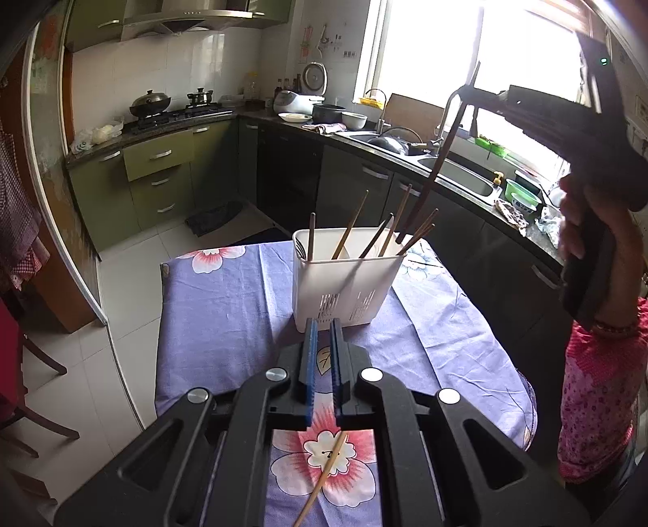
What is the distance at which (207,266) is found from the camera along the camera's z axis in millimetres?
468

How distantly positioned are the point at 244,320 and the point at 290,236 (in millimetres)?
1365

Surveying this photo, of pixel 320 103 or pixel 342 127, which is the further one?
pixel 320 103

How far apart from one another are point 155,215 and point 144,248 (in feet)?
0.827

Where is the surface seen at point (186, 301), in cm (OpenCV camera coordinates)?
(-24.3, 6.4, 39.9)

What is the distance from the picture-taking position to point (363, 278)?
321 millimetres

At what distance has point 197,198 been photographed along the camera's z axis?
5.565 feet

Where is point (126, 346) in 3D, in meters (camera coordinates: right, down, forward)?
(-1.013, 0.419, 0.949)

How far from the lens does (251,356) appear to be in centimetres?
34.6

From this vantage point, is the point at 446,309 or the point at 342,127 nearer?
the point at 446,309

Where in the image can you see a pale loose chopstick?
(321, 482)

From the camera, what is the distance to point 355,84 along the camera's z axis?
4.508 feet

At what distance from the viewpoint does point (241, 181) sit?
1.840m

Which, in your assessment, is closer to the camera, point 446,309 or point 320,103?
point 446,309

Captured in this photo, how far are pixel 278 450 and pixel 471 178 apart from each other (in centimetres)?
131.3

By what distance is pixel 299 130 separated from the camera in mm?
1168

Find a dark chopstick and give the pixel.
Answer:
(435, 170)

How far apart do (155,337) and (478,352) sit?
1.335 m

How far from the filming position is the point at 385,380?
2.95 inches

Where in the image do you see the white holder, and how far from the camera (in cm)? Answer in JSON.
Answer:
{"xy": [344, 280], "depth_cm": 31.4}
